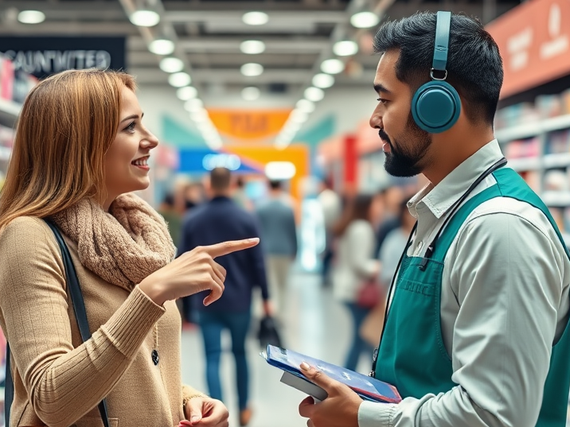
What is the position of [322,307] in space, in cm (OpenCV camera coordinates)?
(62, 157, 1323)

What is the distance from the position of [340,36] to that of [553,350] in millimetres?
9851

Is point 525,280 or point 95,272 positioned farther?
point 95,272

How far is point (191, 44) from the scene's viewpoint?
12872mm

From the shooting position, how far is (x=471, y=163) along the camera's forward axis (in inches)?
63.6

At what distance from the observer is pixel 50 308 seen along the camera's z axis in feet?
5.34

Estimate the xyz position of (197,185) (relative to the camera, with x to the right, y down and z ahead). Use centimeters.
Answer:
(-138, -44, 1254)

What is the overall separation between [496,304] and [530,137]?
230 inches

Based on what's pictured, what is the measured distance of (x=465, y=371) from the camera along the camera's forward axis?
1355mm

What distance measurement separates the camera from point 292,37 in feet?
46.5

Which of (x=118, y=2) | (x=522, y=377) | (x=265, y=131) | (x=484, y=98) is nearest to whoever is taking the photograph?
(x=522, y=377)

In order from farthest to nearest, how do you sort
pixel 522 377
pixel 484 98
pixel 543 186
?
pixel 543 186, pixel 484 98, pixel 522 377

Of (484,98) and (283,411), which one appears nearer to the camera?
(484,98)

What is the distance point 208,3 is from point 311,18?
1699mm

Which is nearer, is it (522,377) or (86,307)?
(522,377)

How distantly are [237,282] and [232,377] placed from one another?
7.39 ft

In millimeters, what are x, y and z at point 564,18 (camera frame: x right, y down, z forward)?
(1825, -1272, 5166)

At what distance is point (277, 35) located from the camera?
14887 millimetres

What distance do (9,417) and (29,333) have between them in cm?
31

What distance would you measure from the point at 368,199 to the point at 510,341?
5.59 meters

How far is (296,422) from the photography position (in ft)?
20.3

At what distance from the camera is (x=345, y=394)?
4.85 feet

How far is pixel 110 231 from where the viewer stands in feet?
5.90
